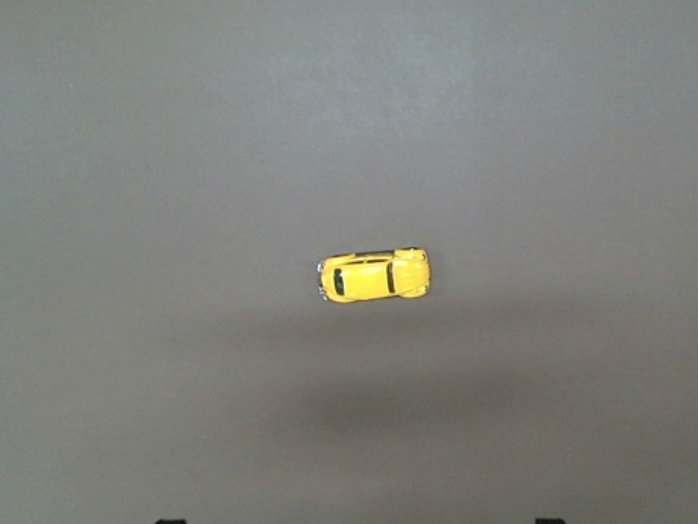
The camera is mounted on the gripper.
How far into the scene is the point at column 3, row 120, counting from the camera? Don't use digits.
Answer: Sixty centimetres.
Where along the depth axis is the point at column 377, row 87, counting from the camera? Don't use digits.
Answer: Fifty-seven centimetres.
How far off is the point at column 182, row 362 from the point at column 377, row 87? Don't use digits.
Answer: Thirty-four centimetres.
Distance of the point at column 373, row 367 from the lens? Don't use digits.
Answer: Sixty-one centimetres.
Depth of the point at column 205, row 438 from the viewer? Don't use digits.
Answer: Sixty-three centimetres.
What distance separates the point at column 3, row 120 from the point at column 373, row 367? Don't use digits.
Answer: Forty-three centimetres.
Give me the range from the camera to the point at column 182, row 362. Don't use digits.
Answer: Sixty-two centimetres.
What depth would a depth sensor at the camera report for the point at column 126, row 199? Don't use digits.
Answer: Sixty centimetres.
